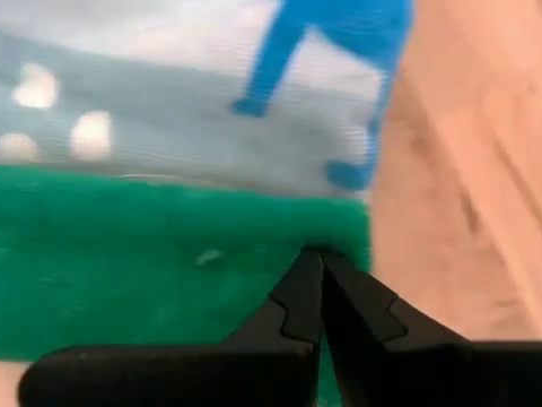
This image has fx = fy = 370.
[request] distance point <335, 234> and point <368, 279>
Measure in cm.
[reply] 3.3 centimeters
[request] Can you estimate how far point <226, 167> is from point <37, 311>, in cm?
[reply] 7.5 centimeters
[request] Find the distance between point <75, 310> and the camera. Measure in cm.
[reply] 11.9 centimeters
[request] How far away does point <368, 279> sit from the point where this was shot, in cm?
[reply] 8.1 centimeters
